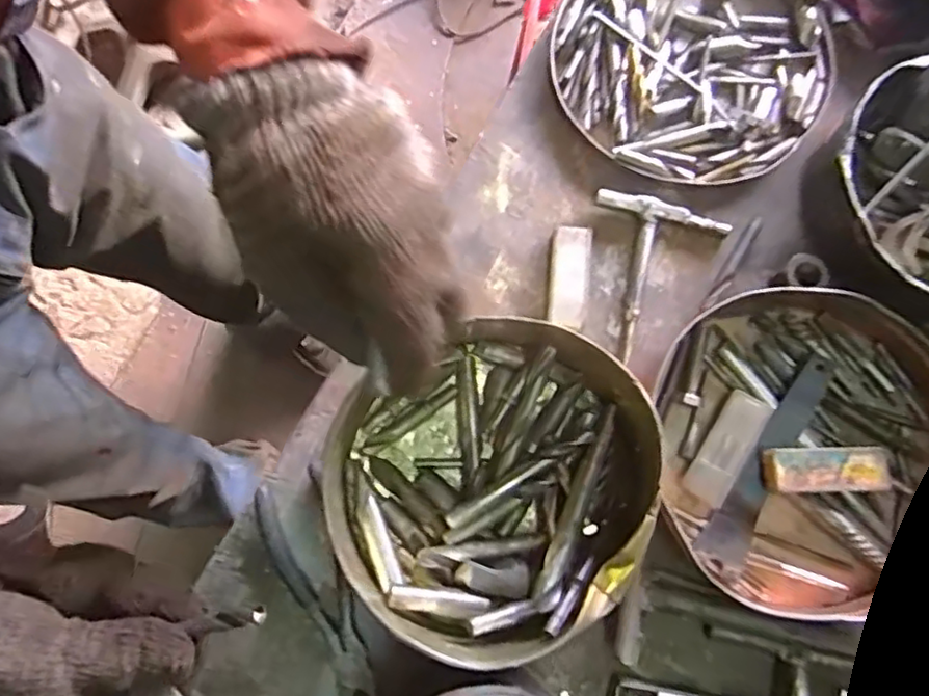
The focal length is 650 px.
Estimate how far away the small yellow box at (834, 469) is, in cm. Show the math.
Edges: (763, 471), (889, 469)
True size ≈ 8.2 cm
Size in pixels = √((889 − 763)² + (471 − 469)²) = 126 px
Depth = focal length × true size / size in pixels = 650 × 8.2 / 126 = 42.3 cm
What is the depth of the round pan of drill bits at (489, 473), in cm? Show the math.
Edges: (489, 316), (489, 672)
True size ≈ 22.1 cm
Size in pixels = 672 − 316 = 356 px
Depth = focal length × true size / size in pixels = 650 × 22.1 / 356 = 40.4 cm
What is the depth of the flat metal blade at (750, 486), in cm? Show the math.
Edges: (826, 360), (713, 560)
True size ≈ 15.1 cm
Size in pixels = √((826 − 713)² + (560 − 360)²) = 230 px
Depth = focal length × true size / size in pixels = 650 × 15.1 / 230 = 42.7 cm
